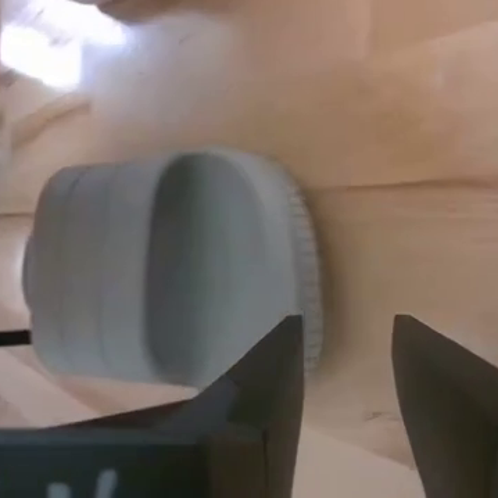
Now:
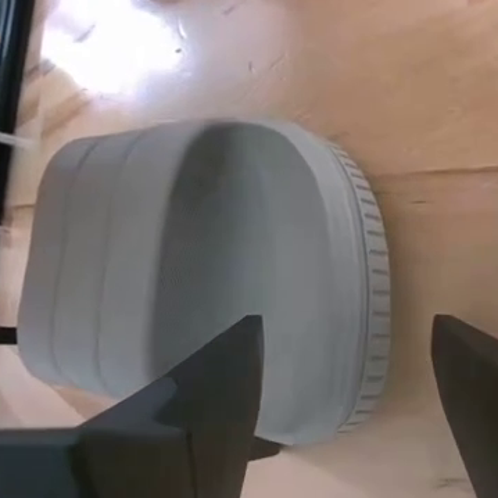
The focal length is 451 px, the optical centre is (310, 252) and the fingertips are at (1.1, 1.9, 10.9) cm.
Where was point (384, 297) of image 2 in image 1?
[314, 287]
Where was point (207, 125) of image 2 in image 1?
[175, 158]
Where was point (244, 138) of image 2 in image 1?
[205, 168]
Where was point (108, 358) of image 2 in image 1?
[113, 352]
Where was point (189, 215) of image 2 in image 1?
[164, 233]
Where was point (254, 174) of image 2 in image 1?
[215, 198]
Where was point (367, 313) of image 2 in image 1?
[303, 300]
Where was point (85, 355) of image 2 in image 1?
[93, 351]
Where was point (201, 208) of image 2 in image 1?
[174, 227]
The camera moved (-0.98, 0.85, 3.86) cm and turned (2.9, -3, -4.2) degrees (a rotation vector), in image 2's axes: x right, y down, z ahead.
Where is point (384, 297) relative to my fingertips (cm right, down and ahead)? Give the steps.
In image 1: (314, 287)
Lens distortion: small
Corrected for the turn = (314, 287) rotated by (-2.9, 3, 4.2) degrees = (334, 311)
Disparity in x = 334 - 384 = -50 px
Pixels from centre = 334 - 310 = 24 px
Depth = (focal length * move right - pixels from centre * move ahead) / disparity = (451 * (-0.98) - 24 * 3.86) / (-50) = (-441.98 - 92.64) / (-50) = -534.62 / (-50) = 10.7 cm
Right of the camera = (x - centre x) * depth / focal length = (384 - 310) * 10.7 / 451 = 1.8 cm
Down from the camera = (y - centre y) * depth / focal length = (297 - 252) * 10.7 / 451 = 1.1 cm
From the fingertips = (right, down, depth) - fingertips = (1.8, 1.1, 10.7) - (1.1, 1.9, 10.9) = (0.7, -0.8, -0.2) cm
Between the fingers? yes
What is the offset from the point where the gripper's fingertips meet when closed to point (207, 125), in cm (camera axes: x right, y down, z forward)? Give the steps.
In image 1: (175, 158)
Lens distortion: small
Corrected for the turn = (175, 158) rotated by (-2.9, 3, 4.2) degrees = (208, 174)
Disparity in y = 174 - 125 = 49 px
Pixels from centre = 174 - 252 = -78 px
Depth = (focal length * move down - pixels from centre * move ahead) / disparity = (451 * 0.85 - (-78) * 3.86) / 49 = (383.35 - (-301.08)) / 49 = 684.43 / 49 = 14.0 cm
Right of the camera = (x - centre x) * depth / focal length = (207 - 310) * 14.0 / 451 = -3.2 cm
Down from the camera = (y - centre y) * depth / focal length = (125 - 252) * 14.0 / 451 = -3.9 cm
From the fingertips = (right, down, depth) - fingertips = (-3.2, -3.9, 14.0) - (1.1, 1.9, 10.9) = (-4.3, -5.8, 3.1) cm
Between the fingers? no
